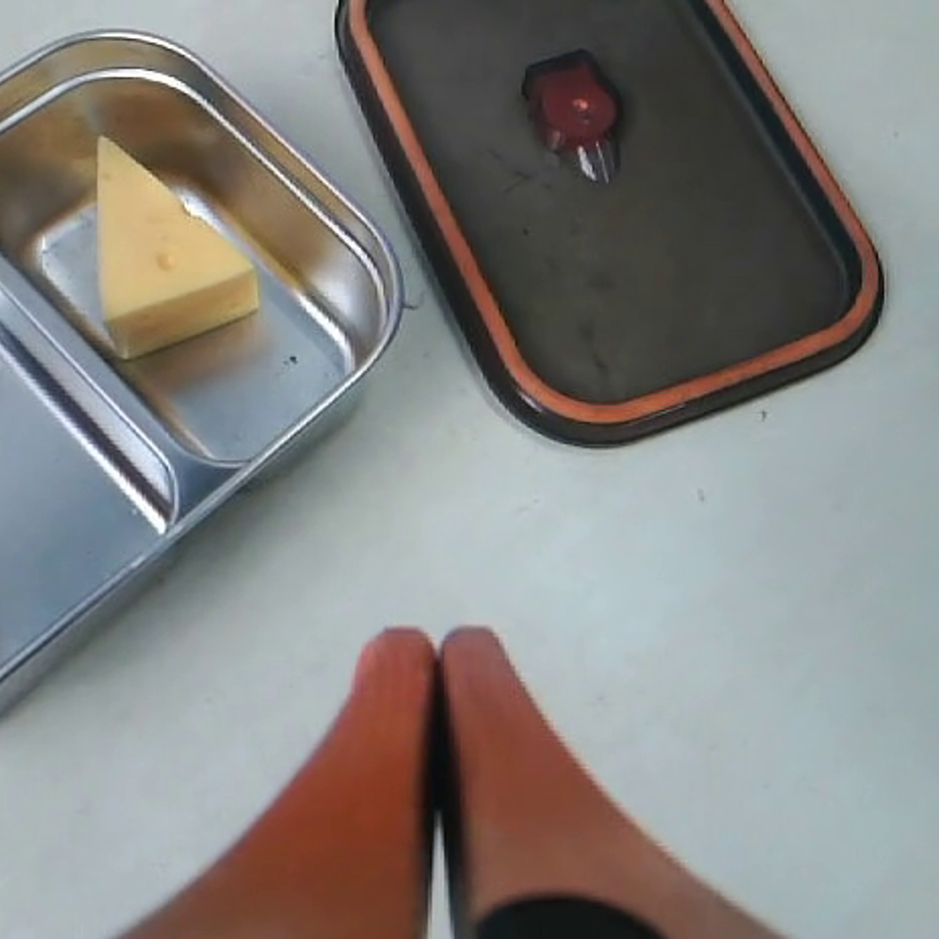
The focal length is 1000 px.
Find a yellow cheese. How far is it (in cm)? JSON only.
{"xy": [177, 282], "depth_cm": 32.4}
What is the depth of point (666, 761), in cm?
31.3
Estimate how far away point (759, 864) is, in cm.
30.4
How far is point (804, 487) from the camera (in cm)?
34.9
